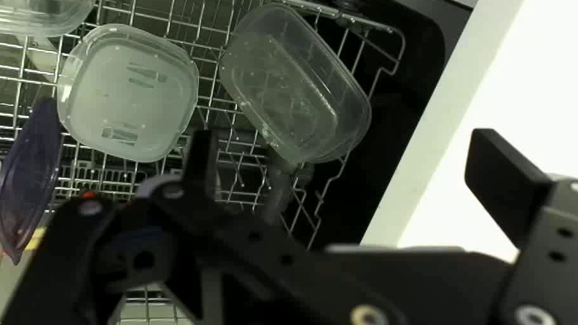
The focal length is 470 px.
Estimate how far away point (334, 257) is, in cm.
9.5
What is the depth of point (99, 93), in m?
0.543
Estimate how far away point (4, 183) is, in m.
0.484
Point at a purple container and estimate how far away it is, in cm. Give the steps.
Position in the image: (32, 176)
Edge pixels: (2, 249), (55, 100)
Apparent size = sqrt((55 - 2)^2 + (249 - 100)^2) = 158 px
Actual size ≈ 17.2 cm
Distance = focal length * actual size / apparent size = 470 * 17.2 / 158 = 51.2 cm
